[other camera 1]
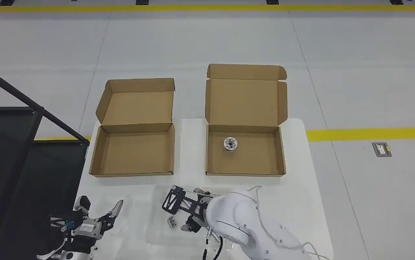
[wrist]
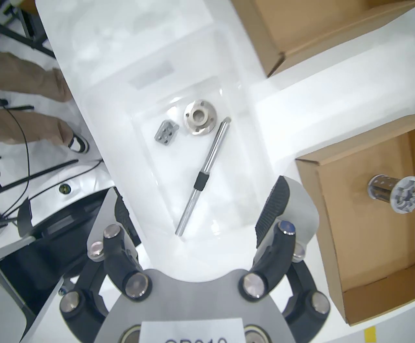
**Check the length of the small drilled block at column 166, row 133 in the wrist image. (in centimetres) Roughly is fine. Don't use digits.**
four centimetres

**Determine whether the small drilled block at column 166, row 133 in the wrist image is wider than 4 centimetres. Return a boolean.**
false

